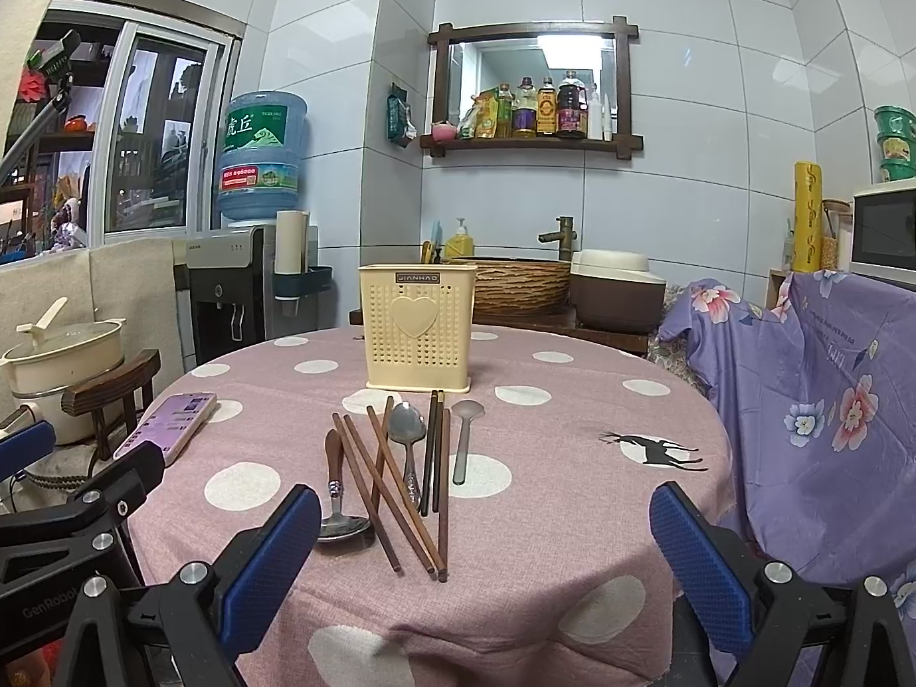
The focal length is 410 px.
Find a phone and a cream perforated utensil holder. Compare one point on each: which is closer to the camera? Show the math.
Phone: at (178, 418), depth ≈ 35.1 cm
Cream perforated utensil holder: at (414, 307), depth ≈ 47.7 cm
Comparison: 35.1 < 47.7
Closer to the camera: phone
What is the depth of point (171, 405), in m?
0.381
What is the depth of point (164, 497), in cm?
24.3
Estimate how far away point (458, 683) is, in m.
0.199
